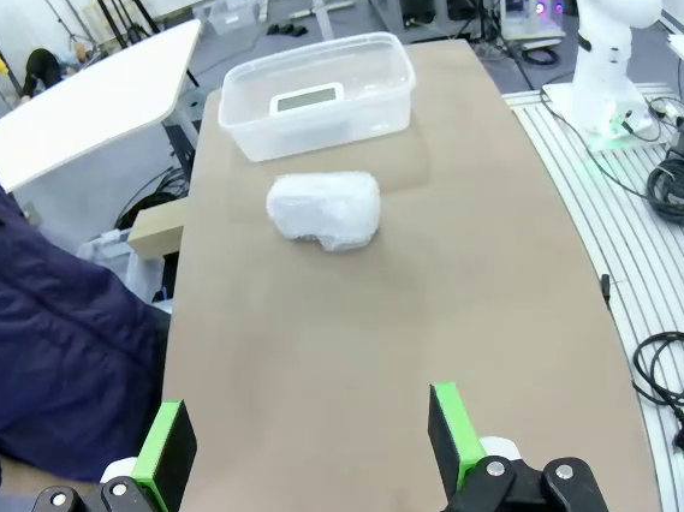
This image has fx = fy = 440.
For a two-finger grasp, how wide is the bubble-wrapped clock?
Best guess: 4.1 inches.

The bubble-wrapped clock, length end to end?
6.1 inches.

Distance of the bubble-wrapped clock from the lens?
Around 22.1 inches.

